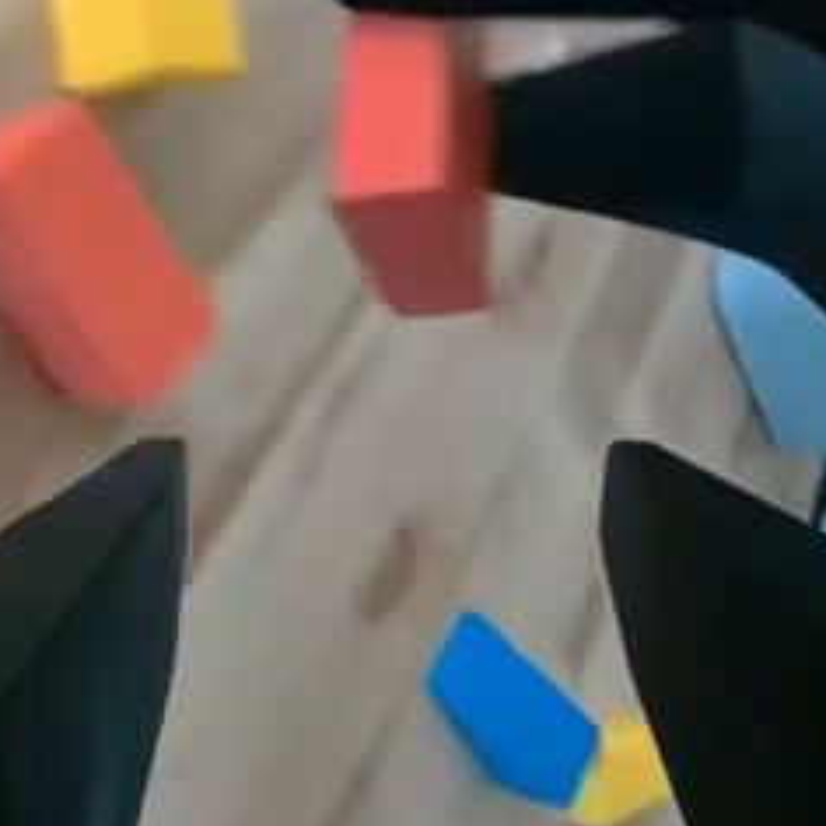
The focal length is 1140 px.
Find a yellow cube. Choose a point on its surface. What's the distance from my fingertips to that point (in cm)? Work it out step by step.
Where the fingertips would meet: at (417, 499), depth ≈ 11.0 cm
Yellow cube: at (138, 12), depth ≈ 24.8 cm
Forward = object depth - fingertip depth = 24.8 - 11.0 = 13.8 cm
Right of the fingertips ≈ -4.8 cm
Down from the fingertips ≈ -8.2 cm
Total distance = √(forward² + right² + down²) = √(13.8² + (-4.8)² + (-8.2)²) = 16.8 cm
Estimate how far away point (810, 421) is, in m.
0.528
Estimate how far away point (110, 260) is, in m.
0.239
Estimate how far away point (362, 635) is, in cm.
33.8
